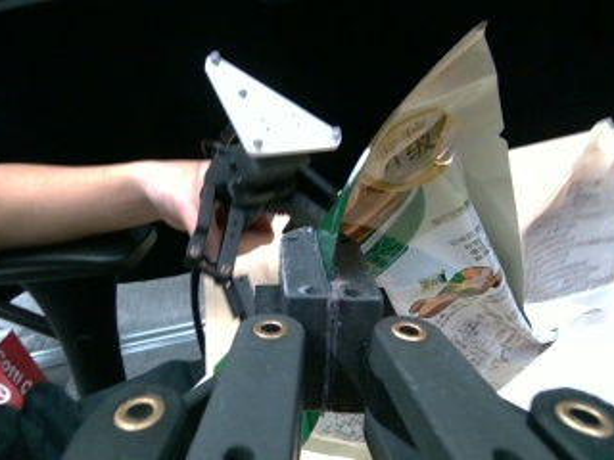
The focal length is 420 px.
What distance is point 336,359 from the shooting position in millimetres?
81

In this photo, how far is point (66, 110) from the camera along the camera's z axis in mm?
978

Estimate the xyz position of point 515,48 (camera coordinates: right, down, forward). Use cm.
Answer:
(52.3, -45.8, 109.1)

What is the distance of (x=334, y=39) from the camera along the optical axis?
977 millimetres

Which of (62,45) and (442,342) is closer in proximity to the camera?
(442,342)

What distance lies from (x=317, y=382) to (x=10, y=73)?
1170mm

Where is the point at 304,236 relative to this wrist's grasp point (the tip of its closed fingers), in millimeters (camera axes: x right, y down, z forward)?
(-1, -5, 3)

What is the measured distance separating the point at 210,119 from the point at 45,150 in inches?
17.26

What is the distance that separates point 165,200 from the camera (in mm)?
336

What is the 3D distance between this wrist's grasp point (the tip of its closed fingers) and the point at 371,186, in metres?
0.03

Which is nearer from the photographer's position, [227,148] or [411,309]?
[411,309]

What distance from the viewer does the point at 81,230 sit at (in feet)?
1.29

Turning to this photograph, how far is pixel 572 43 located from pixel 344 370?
132.3cm

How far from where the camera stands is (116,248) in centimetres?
40.5

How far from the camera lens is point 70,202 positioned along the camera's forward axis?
0.37 meters

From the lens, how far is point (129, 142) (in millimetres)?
1032

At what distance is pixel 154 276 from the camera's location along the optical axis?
128.3cm

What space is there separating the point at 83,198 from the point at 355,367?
0.36 meters

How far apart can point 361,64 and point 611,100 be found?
2.414ft

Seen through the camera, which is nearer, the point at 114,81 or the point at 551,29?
the point at 114,81

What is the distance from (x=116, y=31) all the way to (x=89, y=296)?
0.73 m

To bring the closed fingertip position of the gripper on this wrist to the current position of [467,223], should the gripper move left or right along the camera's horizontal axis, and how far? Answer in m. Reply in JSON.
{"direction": "right", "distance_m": 0.056}

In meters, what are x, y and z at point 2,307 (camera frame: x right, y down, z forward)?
(-0.871, 0.223, 1.122)

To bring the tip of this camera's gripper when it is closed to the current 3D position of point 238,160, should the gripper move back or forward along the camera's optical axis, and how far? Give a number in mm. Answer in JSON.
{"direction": "forward", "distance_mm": 150}

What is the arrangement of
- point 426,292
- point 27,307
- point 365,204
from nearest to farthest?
point 365,204 → point 426,292 → point 27,307

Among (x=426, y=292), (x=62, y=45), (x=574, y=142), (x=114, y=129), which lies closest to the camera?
(x=426, y=292)

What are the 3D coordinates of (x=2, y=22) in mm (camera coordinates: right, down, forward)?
(-676, -464, 870)
